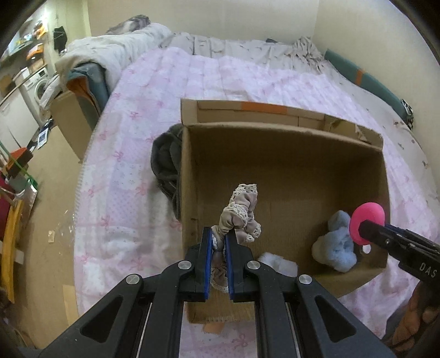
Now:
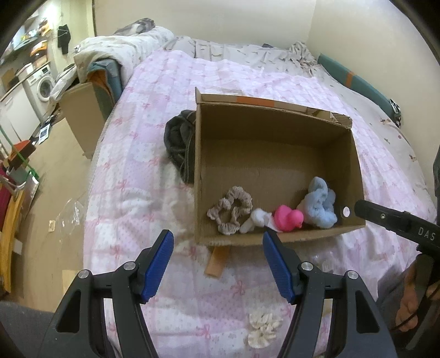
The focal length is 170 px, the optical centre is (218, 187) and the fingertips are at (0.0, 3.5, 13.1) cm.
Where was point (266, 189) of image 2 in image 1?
[278, 227]
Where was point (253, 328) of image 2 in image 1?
out of view
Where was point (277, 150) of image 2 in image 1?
[292, 176]
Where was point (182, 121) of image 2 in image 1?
[172, 138]
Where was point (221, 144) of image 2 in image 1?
[222, 171]
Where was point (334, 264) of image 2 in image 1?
[346, 306]
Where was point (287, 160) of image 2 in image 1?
[304, 188]
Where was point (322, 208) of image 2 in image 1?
[343, 248]
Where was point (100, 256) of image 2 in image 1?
[91, 302]
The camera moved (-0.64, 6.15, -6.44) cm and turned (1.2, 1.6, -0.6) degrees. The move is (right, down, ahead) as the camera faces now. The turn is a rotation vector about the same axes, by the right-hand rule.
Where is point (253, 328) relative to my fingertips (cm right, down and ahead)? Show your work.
In image 1: out of view, so can't triangulate
Depth ≈ 17.3 cm
Right of the camera ≈ 5.0 cm
Down from the camera ≈ 19.8 cm
Offset = (right, down, depth) - fingertips = (5.0, 19.8, 17.3) - (0.0, 3.5, 13.1) = (5.0, 16.3, 4.2) cm
Between the fingers? no
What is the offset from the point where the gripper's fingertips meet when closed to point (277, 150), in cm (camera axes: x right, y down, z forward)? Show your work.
In image 1: (292, 176)
Lens distortion: too large to triangulate
Depth ≈ 31.7 cm
Right of the camera ≈ 11.8 cm
Down from the camera ≈ -7.4 cm
Offset = (right, down, depth) - fingertips = (11.8, -7.4, 31.7) - (0.0, 3.5, 13.1) = (11.8, -10.9, 18.6) cm
Between the fingers? no
